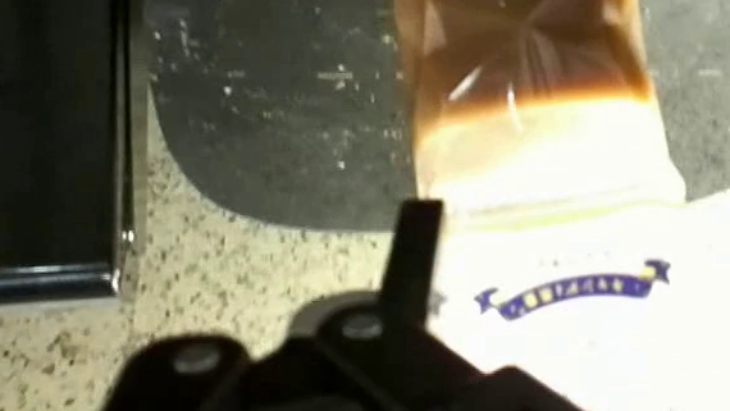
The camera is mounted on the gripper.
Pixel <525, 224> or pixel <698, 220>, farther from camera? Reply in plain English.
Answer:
It would be pixel <698, 220>.
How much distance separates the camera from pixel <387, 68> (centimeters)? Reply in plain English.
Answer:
Depth: 28.5 cm.
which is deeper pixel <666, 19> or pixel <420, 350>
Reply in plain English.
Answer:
I'd go with pixel <666, 19>.
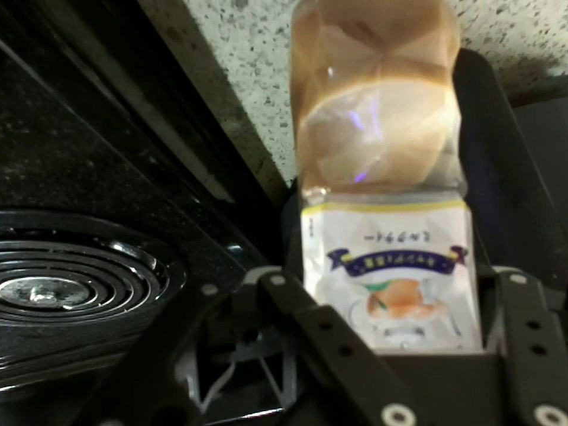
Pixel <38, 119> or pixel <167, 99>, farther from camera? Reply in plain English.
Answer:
It would be pixel <167, 99>.
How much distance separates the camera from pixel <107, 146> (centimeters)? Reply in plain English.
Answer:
Depth: 18.9 cm.
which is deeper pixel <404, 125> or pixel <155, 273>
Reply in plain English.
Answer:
I'd go with pixel <155, 273>.
